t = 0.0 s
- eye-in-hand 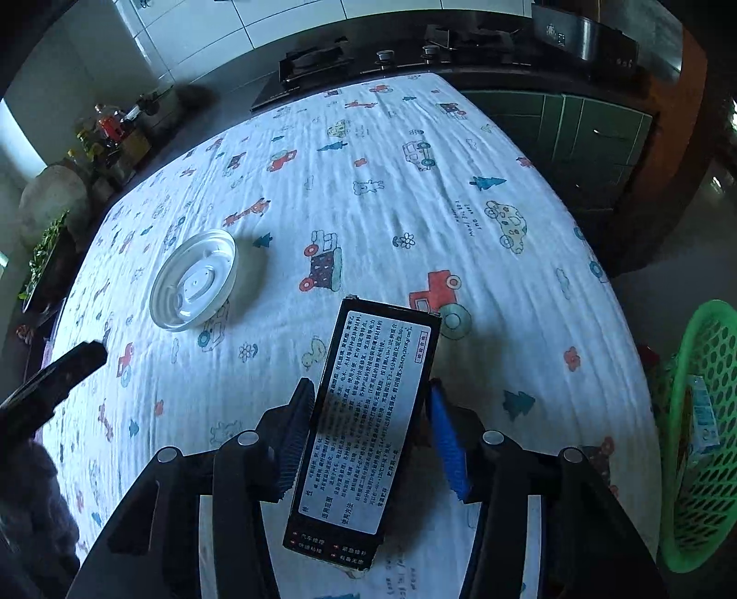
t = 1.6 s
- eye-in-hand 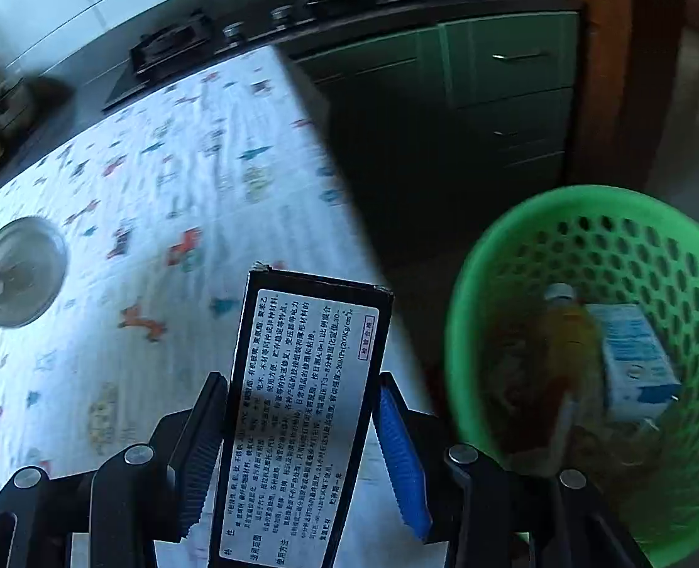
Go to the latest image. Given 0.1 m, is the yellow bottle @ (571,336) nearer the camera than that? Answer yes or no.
no

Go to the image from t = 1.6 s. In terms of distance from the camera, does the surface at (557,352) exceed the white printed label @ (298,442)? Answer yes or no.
yes

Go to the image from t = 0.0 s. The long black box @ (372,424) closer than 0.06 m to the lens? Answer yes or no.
no

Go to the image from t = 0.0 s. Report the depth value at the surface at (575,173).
Roughly 0.573 m from the viewpoint.

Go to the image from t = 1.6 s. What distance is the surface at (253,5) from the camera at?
It's about 0.871 m away.

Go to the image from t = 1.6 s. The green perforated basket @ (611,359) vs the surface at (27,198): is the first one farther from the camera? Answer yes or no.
no

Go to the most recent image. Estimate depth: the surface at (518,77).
Roughly 0.741 m from the viewpoint.

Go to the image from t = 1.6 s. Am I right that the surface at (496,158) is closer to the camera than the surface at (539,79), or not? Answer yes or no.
no

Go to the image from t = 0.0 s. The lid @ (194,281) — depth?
Roughly 0.213 m from the viewpoint.

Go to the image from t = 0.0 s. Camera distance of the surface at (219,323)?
Maybe 0.190 m.

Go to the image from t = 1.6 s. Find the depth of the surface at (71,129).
Looks like 0.620 m.

